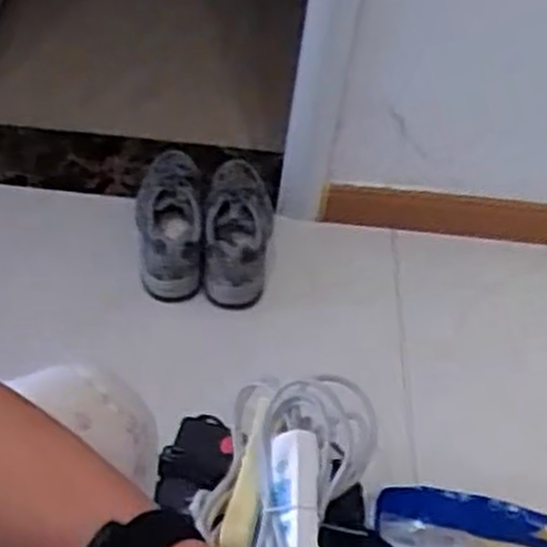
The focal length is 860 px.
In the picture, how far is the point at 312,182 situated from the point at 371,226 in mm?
125

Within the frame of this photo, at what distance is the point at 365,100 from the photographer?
4.387 feet

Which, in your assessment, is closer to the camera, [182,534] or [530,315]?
[182,534]

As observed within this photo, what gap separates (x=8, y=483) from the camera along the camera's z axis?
0.389 m

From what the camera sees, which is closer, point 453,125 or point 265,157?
point 453,125

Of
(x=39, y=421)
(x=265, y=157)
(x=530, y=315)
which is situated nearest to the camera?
(x=39, y=421)

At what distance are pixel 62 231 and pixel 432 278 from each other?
586 millimetres

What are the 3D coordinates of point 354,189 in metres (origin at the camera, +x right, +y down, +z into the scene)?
(0.130, -0.134, 1.381)

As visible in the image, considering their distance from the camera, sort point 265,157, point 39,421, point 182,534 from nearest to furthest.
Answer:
1. point 182,534
2. point 39,421
3. point 265,157

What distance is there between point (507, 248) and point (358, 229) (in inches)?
9.66

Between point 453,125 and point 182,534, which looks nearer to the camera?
point 182,534

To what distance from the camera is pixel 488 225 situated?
4.630ft

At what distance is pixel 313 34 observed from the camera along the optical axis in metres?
1.387

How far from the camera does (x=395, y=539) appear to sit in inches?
38.85

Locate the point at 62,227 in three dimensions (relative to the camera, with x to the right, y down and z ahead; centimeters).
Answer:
(-32.4, -7.1, 130.5)

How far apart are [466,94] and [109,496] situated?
1.108m

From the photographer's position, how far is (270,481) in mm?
866

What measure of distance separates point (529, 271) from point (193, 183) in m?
0.557

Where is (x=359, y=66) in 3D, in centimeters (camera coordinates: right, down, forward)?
(13.0, -31.3, 131.9)

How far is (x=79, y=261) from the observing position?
4.175ft

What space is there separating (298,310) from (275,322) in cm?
4.4

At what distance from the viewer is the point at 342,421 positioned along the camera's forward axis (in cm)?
91.8

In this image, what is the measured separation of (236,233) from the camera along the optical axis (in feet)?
4.154
